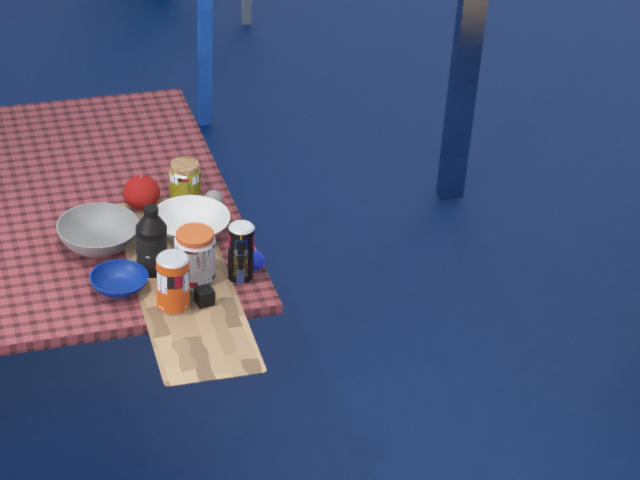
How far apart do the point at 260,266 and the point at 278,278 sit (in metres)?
1.065

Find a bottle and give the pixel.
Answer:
(150,238)

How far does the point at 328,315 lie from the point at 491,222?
0.715 meters

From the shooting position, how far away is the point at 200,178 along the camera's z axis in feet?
10.376

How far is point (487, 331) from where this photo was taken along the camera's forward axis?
3.883 meters

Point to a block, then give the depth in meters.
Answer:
(204, 296), 2.856 meters

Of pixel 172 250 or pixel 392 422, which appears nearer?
pixel 172 250

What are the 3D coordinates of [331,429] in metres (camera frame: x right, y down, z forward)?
(0.029, 0.475, 3.520)

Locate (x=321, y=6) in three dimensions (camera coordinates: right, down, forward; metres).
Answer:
(0.006, -0.924, 5.565)

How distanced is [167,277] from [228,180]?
5.541 feet

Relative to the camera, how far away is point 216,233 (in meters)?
3.033

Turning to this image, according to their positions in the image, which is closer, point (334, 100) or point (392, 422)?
point (392, 422)

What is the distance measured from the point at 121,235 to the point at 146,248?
16.8 cm

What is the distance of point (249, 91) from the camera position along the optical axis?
4.956 meters

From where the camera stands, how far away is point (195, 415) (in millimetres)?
3537

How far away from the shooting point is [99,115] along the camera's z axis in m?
3.507

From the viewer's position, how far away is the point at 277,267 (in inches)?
160.78

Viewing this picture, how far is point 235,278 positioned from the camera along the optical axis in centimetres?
293.4

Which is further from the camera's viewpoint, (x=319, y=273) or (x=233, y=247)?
(x=319, y=273)
